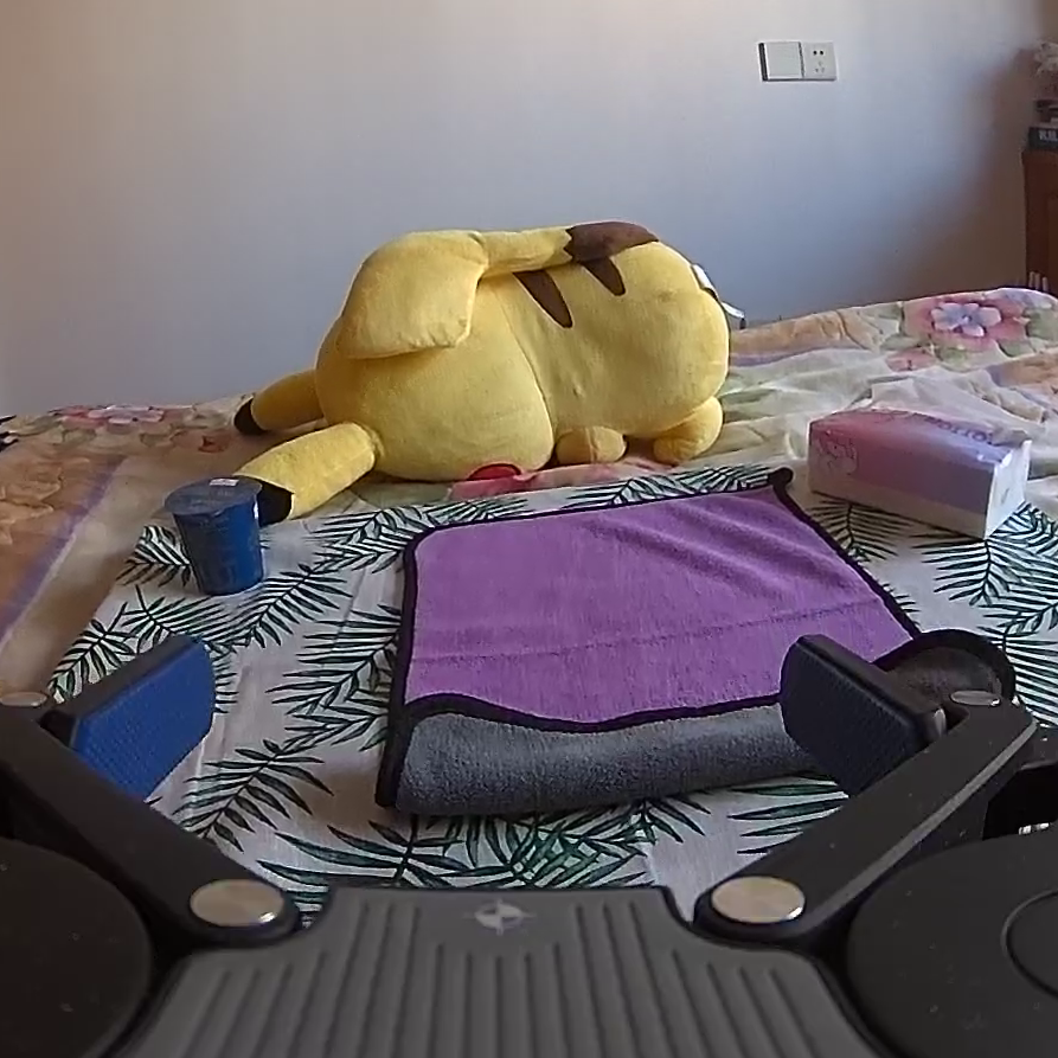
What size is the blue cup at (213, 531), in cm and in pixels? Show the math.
Actual size ≈ 7.9 cm
Edge pixels: (212, 479), (216, 594)
Size in pixels = √((216 − 212)² + (594 − 479)²) = 115 px
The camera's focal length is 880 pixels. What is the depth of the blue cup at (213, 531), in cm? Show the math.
Distance from the camera = focal length × actual size / size in pixels = 880 × 7.9 / 115 = 60.5 cm
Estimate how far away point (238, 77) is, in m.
1.619
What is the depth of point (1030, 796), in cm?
8.1
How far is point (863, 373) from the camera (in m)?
0.954
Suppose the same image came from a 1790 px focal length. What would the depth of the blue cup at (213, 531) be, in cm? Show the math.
Distance from the camera = focal length × actual size / size in pixels = 1790 × 7.9 / 115 = 123.0 cm
